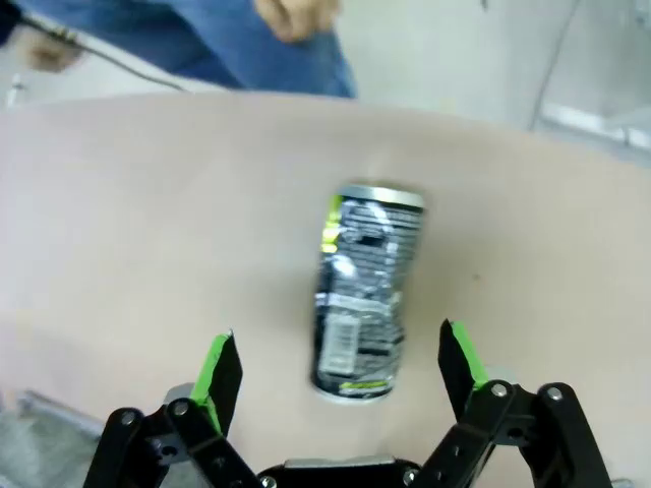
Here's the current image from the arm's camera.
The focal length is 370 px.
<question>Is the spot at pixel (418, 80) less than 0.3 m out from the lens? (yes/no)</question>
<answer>no</answer>
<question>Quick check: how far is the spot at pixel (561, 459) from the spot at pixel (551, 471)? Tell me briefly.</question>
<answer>0.007 m</answer>
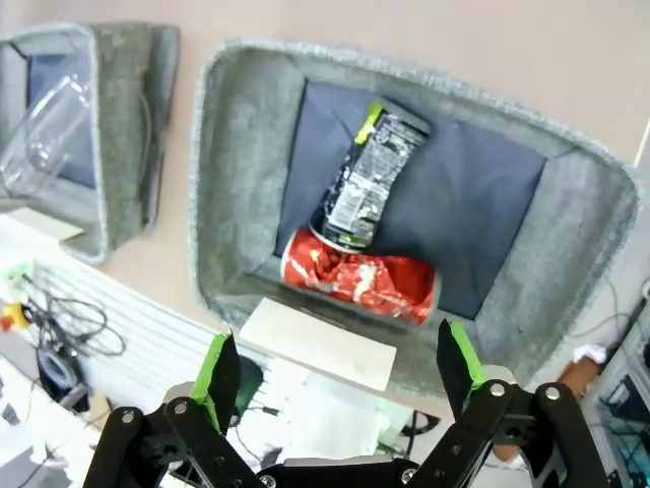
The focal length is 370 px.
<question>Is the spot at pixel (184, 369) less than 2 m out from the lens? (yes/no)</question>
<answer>yes</answer>
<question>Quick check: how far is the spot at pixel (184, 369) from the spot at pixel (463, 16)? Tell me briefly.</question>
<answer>0.743 m</answer>
